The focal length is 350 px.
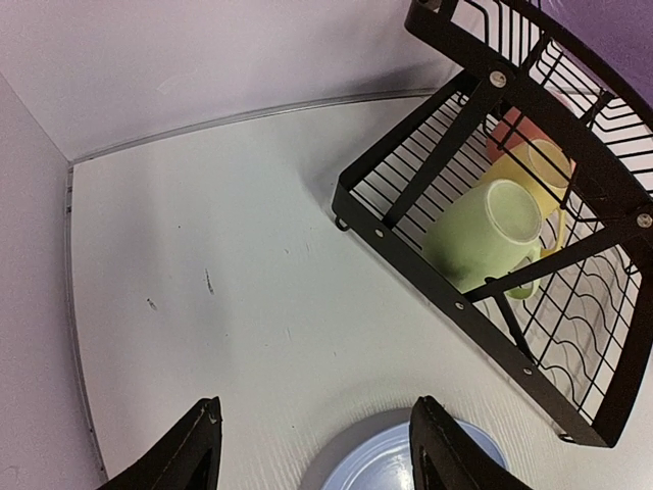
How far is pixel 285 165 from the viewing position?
380mm

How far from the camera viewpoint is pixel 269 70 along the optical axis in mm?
368

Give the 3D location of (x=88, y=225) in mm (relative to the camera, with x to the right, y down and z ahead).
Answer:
(-255, -16, 332)

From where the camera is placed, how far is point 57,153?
33.4 cm

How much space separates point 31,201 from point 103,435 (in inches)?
9.55

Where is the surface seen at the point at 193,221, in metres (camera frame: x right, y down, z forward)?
(-0.127, -0.019, 0.346)

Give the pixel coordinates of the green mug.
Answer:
[485, 237]

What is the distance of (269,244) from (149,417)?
20.9cm

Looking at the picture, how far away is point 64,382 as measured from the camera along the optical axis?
254 mm

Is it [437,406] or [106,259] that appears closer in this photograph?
[437,406]

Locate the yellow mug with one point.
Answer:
[536, 168]

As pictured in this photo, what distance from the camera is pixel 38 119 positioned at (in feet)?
0.948

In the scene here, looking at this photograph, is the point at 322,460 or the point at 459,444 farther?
the point at 322,460

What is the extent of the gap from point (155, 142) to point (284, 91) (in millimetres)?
170

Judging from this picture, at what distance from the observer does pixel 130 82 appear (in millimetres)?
310

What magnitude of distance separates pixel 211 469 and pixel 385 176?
346 millimetres

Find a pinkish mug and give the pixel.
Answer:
(500, 131)

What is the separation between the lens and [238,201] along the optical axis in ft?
1.180

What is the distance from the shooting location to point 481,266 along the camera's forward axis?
26.0 centimetres

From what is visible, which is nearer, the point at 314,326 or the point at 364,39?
the point at 314,326
